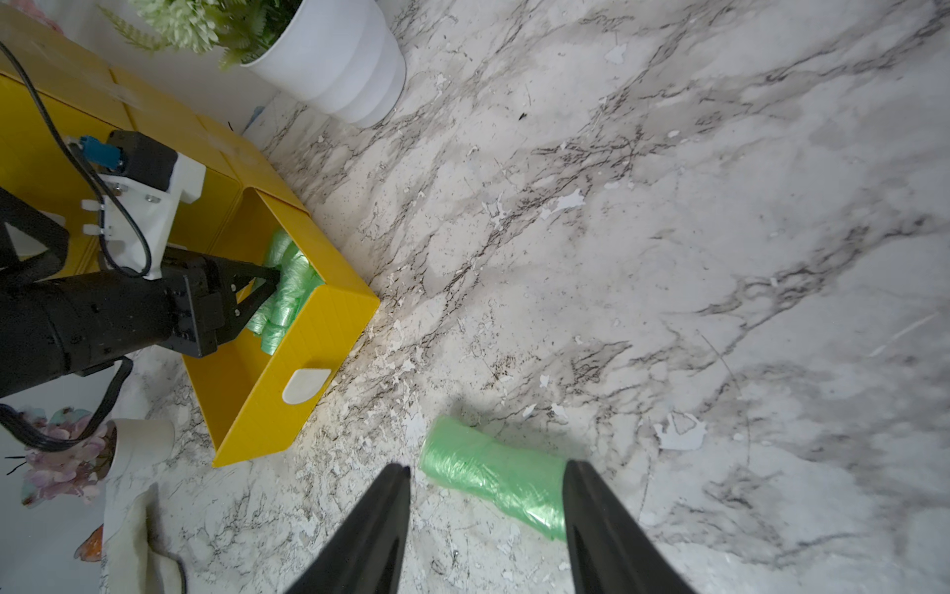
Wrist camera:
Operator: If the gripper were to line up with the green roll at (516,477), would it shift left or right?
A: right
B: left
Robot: A
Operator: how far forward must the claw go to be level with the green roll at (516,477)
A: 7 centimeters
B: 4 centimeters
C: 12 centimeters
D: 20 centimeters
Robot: A
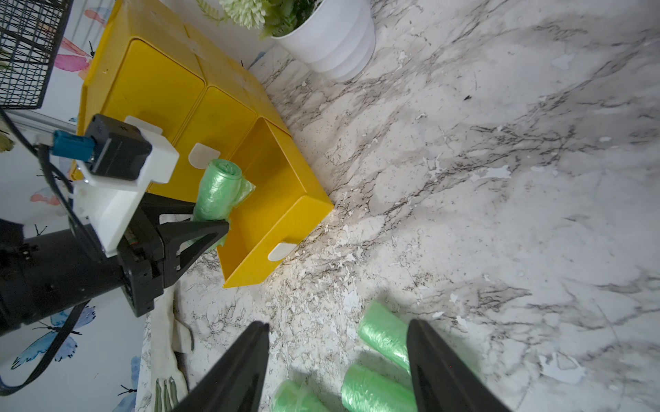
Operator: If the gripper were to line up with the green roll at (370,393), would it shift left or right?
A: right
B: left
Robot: A
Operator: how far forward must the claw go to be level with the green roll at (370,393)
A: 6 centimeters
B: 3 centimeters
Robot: A
